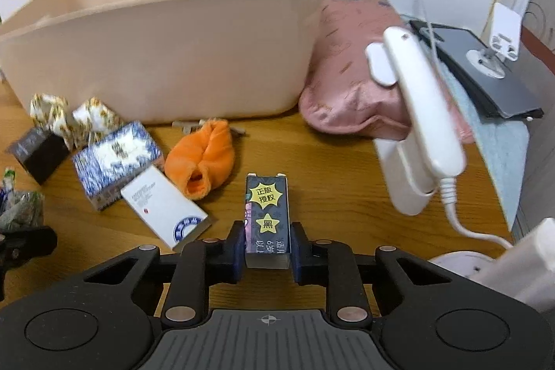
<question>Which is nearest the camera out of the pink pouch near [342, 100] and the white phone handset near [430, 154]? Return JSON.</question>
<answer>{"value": "white phone handset"}</answer>
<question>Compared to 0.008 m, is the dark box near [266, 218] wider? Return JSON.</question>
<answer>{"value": true}</answer>
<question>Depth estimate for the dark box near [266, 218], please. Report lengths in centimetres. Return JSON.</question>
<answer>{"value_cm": 13.3}</answer>
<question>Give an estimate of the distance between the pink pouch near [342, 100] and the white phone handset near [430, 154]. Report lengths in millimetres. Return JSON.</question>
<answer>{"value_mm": 80}</answer>
